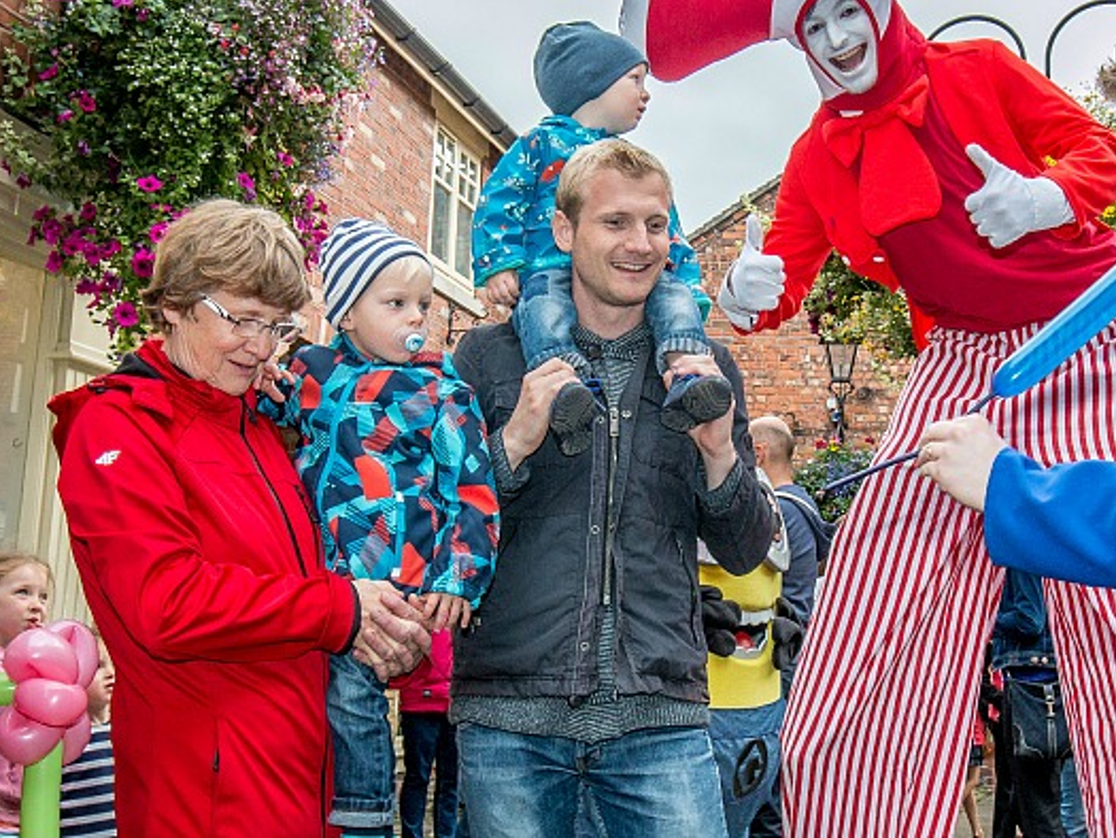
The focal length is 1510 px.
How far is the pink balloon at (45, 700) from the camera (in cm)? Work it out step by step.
Endpoints: (13, 696), (87, 709)
Real size ≈ 11.9 cm
Size in the image = √((87 − 13)² + (709 − 696)²) = 75 px
Depth = focal length × real size / size in the image = 1510 × 11.9 / 75 = 239.6 cm
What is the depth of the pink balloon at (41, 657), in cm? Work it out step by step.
Endpoints: (3, 659), (77, 659)
Real size ≈ 12.0 cm
Size in the image = 77 − 3 = 74 px
Depth = focal length × real size / size in the image = 1510 × 12.0 / 74 = 244.9 cm
